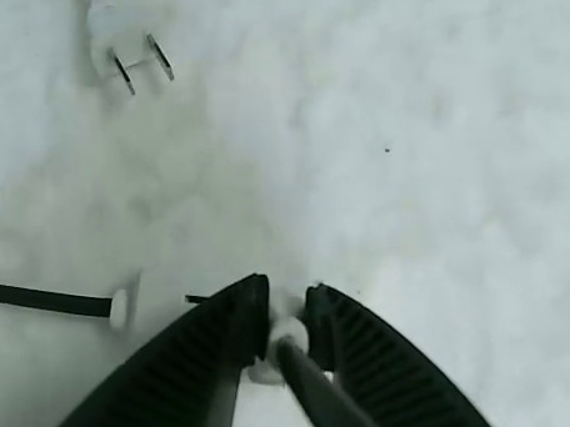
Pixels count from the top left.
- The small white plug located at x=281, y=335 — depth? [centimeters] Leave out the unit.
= 12.7
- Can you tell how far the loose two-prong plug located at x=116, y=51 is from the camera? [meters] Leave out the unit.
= 0.185
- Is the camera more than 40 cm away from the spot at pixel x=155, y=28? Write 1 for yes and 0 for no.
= 0
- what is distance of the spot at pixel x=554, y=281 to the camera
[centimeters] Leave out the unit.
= 16.5
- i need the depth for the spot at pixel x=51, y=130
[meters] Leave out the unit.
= 0.197
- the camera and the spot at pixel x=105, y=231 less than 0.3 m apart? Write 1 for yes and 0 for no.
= 1
